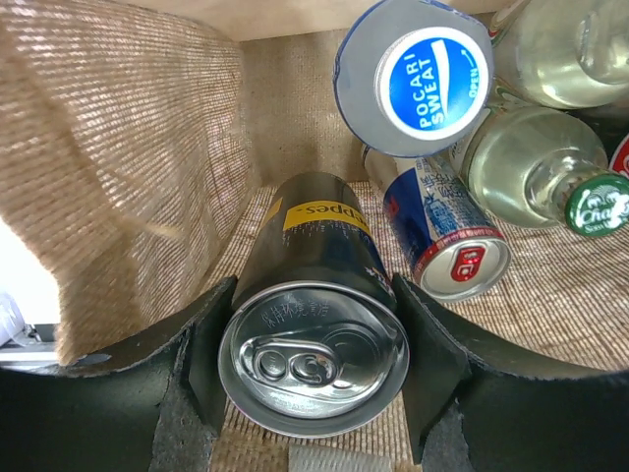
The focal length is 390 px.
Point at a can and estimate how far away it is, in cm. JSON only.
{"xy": [457, 255], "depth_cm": 20.1}
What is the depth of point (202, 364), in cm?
9.2
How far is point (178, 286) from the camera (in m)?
0.143
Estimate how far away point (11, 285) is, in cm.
40.5
